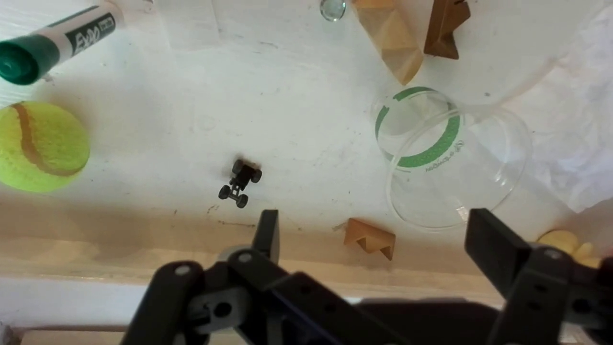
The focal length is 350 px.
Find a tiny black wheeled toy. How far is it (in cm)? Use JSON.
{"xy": [240, 182], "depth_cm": 31.2}
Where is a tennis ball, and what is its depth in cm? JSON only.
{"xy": [40, 148], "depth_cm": 22.8}
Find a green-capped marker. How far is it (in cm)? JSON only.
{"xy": [58, 45], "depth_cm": 16.3}
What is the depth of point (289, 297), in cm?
8.9
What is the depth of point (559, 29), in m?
0.285
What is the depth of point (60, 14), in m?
0.236
